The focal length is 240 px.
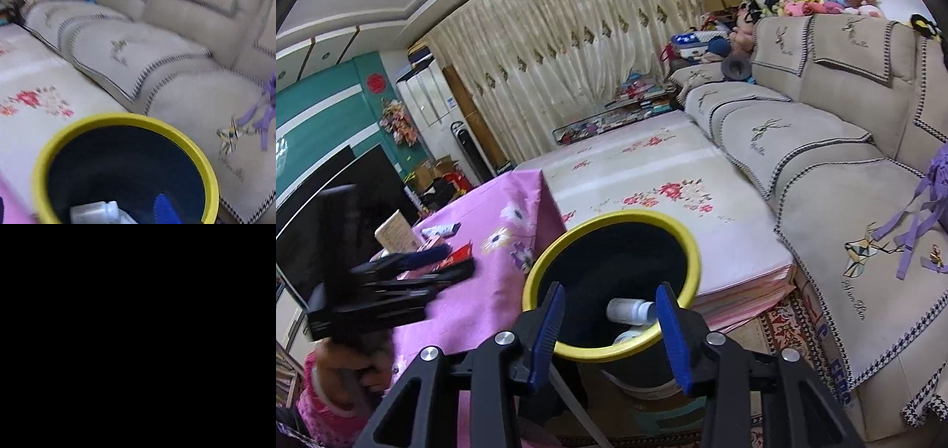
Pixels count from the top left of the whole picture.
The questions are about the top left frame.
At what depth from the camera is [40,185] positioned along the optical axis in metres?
0.24

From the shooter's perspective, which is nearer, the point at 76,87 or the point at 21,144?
the point at 21,144

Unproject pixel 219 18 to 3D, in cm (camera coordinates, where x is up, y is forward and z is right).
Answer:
(52.3, 122.1, 48.5)

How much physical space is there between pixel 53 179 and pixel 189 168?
193 mm

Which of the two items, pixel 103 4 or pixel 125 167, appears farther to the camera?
pixel 103 4

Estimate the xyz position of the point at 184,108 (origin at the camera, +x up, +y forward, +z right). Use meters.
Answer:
(0.015, 0.852, 0.170)

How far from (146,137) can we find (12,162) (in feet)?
2.12

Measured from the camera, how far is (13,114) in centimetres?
99.5

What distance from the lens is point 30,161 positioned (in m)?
0.81

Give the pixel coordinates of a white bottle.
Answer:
(94, 215)

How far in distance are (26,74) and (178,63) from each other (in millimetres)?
876

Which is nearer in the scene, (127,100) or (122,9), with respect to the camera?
(127,100)

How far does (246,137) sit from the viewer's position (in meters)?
0.73

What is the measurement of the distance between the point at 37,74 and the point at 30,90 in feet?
0.56

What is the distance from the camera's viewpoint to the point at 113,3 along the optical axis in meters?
1.74

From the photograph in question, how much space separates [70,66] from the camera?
4.656 feet

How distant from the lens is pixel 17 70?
4.294 feet

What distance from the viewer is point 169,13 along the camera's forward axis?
142.5cm
